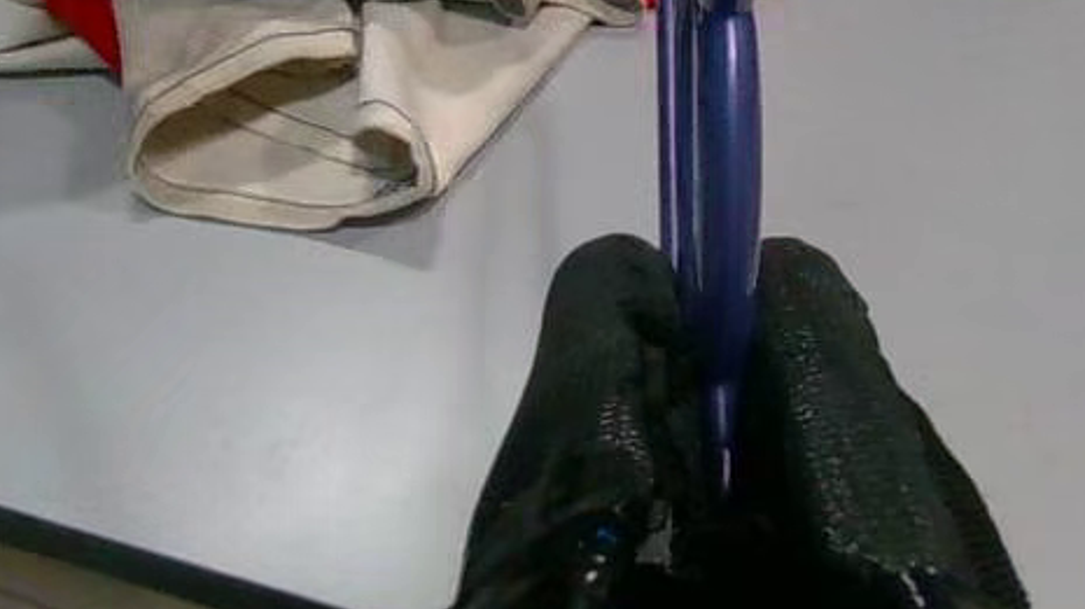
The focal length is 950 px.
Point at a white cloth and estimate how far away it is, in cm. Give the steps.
Pixel: (295, 110)
Edges: (134, 106), (558, 58)
Span in pixels = √((558 - 134)² + (106 - 58)²) = 427 px
Physical span ≈ 16.2 cm
Depth = focal length × physical span / span in pixels = 950 × 16.2 / 427 = 36.0 cm
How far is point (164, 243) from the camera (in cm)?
29.4
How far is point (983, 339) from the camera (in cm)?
30.5
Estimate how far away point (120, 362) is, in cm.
25.8
